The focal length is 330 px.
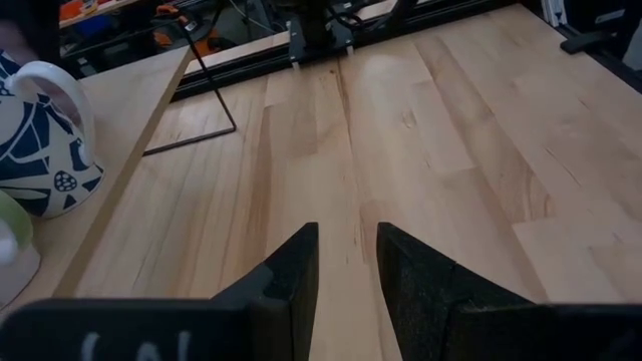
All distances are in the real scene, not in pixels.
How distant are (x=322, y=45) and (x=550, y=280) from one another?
519 millimetres

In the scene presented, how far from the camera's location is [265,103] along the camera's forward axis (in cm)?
57.1

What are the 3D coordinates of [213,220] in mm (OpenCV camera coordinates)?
(-141, 47, 414)

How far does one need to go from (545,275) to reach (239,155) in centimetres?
40.1

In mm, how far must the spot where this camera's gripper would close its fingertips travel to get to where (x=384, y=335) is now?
198

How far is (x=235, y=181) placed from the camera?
45.5 centimetres

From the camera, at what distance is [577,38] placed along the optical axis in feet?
1.47

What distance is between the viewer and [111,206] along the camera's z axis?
26.4 cm

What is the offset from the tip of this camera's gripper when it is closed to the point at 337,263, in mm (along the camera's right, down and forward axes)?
(4, 61, 217)

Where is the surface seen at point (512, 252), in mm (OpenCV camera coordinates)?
(168, 61, 287)

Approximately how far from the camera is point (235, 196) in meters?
0.43

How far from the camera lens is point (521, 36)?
50.1 cm

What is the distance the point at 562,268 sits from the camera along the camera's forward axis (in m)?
0.27

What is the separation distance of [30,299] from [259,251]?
0.644 feet

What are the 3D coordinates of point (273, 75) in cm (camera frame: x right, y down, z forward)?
(-9.7, -21.0, 63.2)

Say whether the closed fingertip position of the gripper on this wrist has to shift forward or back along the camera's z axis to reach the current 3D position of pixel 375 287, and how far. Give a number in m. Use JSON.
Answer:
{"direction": "forward", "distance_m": 0.190}

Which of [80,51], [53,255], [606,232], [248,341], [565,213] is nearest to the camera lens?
[248,341]

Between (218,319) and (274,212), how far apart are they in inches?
14.34

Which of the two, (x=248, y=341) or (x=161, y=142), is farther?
(x=161, y=142)

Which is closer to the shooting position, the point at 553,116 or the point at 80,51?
the point at 553,116

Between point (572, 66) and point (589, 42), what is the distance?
4.8 cm

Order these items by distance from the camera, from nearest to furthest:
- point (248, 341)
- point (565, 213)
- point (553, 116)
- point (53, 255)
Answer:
1. point (248, 341)
2. point (53, 255)
3. point (565, 213)
4. point (553, 116)

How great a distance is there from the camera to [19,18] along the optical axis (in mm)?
295

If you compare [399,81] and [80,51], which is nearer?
[399,81]

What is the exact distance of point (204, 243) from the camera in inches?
15.43

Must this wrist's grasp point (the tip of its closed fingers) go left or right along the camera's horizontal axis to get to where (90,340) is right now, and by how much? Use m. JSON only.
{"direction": "left", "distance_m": 0.035}

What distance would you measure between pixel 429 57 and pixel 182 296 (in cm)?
49.7
